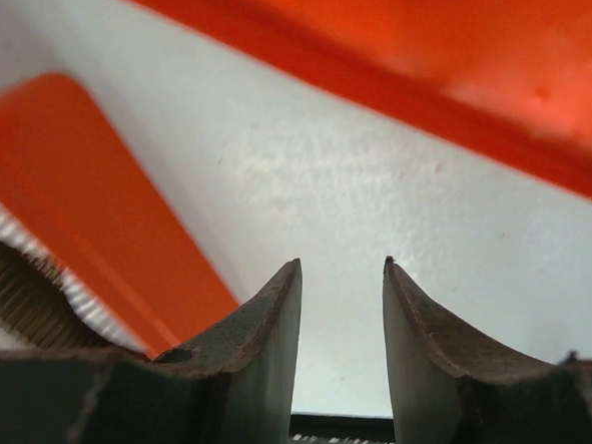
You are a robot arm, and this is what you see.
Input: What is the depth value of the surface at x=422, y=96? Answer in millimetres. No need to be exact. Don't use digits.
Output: One hundred fifty-five millimetres.
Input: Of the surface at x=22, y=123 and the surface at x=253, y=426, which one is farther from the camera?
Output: The surface at x=22, y=123.
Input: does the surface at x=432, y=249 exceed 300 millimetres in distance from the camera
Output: No.
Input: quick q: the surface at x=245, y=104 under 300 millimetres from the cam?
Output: Yes.
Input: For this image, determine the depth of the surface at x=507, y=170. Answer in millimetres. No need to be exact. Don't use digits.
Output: One hundred sixty-five millimetres.
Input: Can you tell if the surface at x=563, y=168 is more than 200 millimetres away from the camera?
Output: No.
